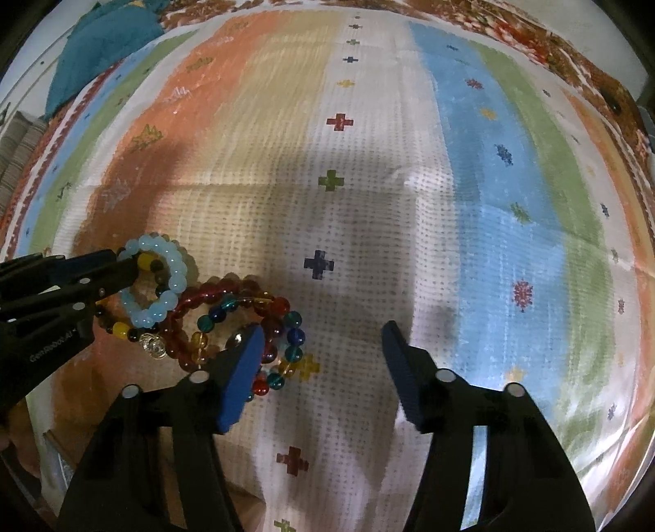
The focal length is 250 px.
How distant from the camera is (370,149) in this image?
161mm

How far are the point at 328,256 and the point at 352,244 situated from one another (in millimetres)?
15

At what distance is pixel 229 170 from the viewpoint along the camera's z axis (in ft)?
0.53

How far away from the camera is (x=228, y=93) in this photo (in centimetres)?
19.0

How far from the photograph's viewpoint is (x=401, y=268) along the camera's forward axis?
0.446 feet

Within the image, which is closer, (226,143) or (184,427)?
(184,427)

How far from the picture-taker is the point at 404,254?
138 millimetres

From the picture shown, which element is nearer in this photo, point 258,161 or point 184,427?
point 184,427

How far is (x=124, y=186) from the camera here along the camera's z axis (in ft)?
0.53

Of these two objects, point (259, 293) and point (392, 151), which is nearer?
point (259, 293)

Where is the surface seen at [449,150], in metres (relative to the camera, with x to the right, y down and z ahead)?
(0.093, -0.088, 0.160)

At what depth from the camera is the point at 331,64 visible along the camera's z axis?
19.7cm

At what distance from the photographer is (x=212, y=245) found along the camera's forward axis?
0.15 m

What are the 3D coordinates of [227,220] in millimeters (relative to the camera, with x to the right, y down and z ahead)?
(-63, -30, 151)

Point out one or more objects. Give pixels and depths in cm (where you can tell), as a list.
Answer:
- small silver charm (154, 348): 12.6 cm
- multicoloured bracelet (293, 336)

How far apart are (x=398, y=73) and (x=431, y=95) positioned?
0.05 metres

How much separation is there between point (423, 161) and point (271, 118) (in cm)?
12.3
